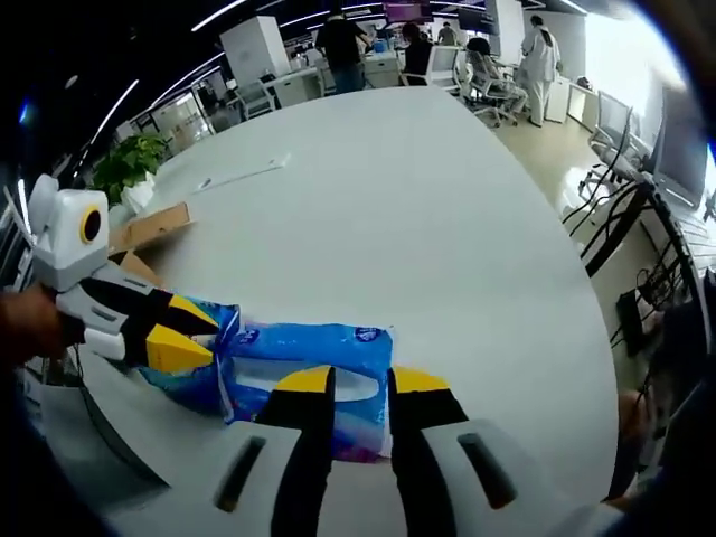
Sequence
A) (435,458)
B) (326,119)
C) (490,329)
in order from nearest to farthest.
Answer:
(435,458), (490,329), (326,119)

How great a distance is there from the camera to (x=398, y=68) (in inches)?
79.42

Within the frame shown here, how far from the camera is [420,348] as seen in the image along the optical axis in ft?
0.60

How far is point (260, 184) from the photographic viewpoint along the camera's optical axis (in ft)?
1.34

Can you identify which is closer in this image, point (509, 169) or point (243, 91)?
point (509, 169)

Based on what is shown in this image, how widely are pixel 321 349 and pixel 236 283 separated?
0.597 ft

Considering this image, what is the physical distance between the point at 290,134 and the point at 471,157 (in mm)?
470

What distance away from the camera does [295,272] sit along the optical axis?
25.8cm

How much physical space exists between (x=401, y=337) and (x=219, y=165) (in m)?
0.68

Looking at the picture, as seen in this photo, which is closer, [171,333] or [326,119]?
[171,333]

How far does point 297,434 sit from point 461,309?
17.6 centimetres

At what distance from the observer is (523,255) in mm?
212

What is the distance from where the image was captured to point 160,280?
0.30m

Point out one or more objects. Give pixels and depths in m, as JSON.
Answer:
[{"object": "white table", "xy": [425, 201], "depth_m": 0.287}]

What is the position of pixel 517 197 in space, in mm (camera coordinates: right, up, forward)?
(221, 94, 265)

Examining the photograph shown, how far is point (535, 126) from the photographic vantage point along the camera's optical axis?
1997 millimetres

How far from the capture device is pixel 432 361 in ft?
0.57

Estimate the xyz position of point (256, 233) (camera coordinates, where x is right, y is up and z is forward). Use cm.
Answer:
(-14.8, 4.5, 31.7)
